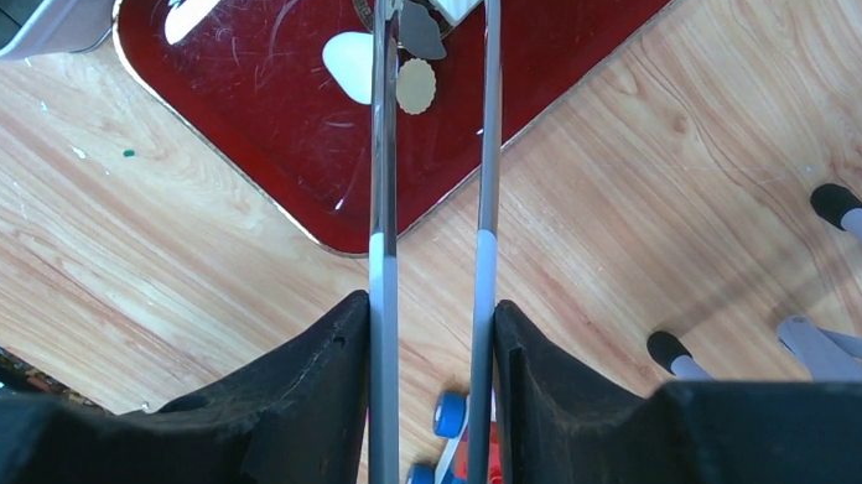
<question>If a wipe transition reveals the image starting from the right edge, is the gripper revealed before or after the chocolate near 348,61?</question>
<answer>Before.</answer>
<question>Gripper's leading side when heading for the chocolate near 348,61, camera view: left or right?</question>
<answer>Left.</answer>
